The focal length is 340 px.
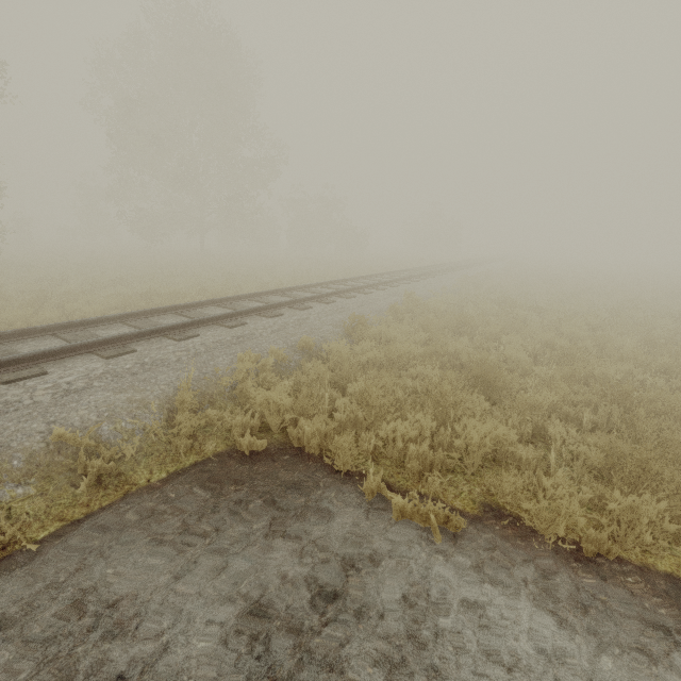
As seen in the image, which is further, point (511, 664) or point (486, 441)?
point (486, 441)

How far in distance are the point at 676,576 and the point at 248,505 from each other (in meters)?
4.01

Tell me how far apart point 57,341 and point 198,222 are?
26.2 meters

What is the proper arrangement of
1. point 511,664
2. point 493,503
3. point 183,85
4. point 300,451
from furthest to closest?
point 183,85, point 300,451, point 493,503, point 511,664

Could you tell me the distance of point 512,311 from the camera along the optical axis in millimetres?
11062

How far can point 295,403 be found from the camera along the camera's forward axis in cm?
512

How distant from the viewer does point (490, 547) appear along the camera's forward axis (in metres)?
3.28

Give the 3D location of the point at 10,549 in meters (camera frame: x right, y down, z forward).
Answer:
(-2.89, 1.83, 2.98)

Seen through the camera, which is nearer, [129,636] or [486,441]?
[129,636]

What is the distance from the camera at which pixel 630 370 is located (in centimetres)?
717

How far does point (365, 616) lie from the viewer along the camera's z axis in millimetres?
2678

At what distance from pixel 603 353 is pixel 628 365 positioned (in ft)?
4.16

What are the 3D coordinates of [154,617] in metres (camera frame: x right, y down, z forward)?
(-1.42, 2.11, 2.60)

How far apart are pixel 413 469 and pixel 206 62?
2945 centimetres

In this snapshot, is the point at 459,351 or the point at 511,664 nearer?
the point at 511,664

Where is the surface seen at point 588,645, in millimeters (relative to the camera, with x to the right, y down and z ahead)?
(1868, 2292, 2561)

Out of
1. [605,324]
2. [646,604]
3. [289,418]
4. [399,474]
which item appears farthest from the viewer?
[605,324]

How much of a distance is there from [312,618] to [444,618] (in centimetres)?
104

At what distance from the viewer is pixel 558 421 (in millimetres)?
4918

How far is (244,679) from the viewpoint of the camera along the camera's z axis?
89.7 inches

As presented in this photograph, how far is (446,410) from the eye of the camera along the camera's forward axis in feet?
16.1

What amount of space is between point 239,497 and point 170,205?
32635 mm

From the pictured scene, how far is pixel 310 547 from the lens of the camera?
3209 mm
